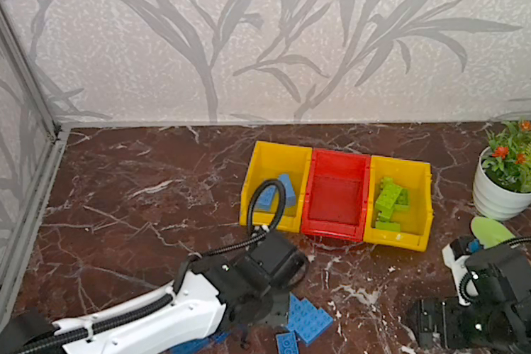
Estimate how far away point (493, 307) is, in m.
0.605
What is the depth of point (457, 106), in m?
1.252
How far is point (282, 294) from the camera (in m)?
0.772
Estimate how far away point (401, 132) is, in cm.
123.0
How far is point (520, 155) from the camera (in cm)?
96.9
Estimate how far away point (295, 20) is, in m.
1.063
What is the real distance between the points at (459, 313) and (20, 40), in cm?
97.1
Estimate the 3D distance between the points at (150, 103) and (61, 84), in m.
0.199
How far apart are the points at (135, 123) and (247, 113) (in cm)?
27.1
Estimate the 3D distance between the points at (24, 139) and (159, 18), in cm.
42.5
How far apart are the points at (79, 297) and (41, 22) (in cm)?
55.3
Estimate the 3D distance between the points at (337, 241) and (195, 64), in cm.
49.0
